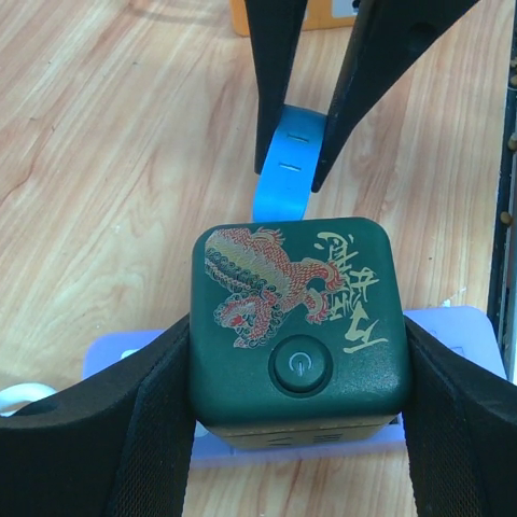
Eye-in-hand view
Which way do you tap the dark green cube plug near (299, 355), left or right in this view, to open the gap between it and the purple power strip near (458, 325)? left
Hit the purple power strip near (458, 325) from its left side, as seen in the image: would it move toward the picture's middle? no
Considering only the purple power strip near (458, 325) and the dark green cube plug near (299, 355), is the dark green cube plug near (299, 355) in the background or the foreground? the foreground
